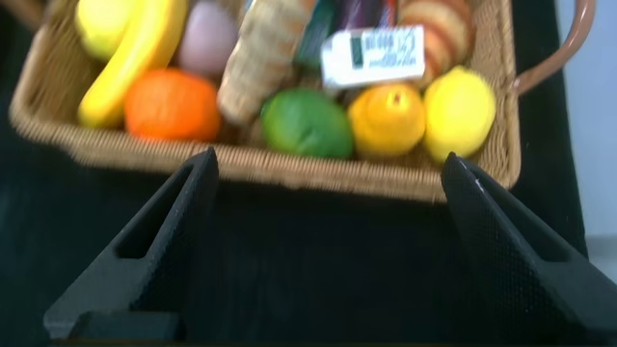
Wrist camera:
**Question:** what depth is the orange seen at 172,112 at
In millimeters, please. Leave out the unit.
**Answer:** 237

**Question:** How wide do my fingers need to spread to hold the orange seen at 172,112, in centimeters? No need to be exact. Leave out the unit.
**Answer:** 7

